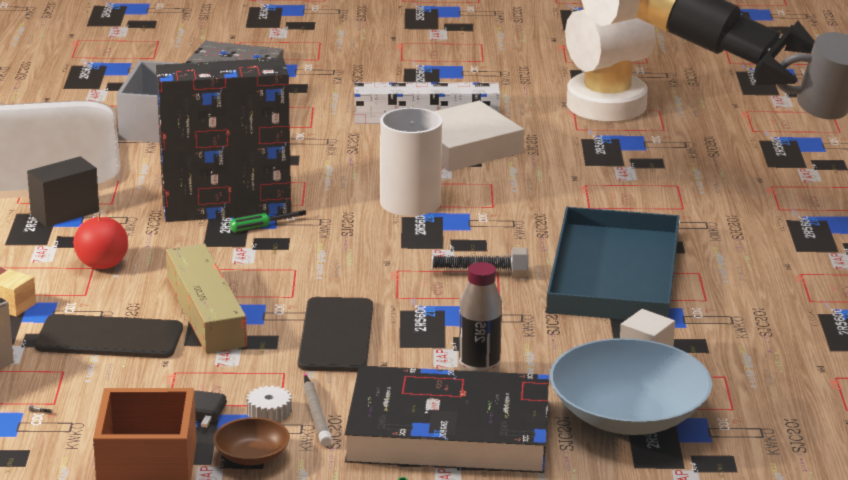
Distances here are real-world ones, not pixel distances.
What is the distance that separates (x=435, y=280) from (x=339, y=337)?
0.188 meters

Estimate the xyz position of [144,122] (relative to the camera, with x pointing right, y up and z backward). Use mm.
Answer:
(-375, 158, -2883)

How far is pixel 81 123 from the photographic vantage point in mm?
2940

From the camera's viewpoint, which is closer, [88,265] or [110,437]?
[110,437]

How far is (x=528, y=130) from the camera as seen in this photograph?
294.3cm

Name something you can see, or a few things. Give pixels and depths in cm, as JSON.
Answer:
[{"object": "box", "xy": [419, 96], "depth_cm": 293.9}]

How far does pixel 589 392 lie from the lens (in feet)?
7.598

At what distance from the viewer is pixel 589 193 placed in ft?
9.085

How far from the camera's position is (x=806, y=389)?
92.14 inches

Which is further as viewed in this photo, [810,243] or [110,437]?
[810,243]

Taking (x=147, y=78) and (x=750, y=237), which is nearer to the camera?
(x=750, y=237)

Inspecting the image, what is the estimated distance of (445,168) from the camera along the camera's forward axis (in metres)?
2.826

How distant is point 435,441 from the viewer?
2.183m

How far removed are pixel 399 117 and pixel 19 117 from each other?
575 mm

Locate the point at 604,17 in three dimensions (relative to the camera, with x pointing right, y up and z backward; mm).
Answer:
(224, 276, -2668)

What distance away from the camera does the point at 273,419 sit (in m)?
2.267

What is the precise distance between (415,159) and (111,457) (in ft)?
2.281

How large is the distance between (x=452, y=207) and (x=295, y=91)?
0.427 metres
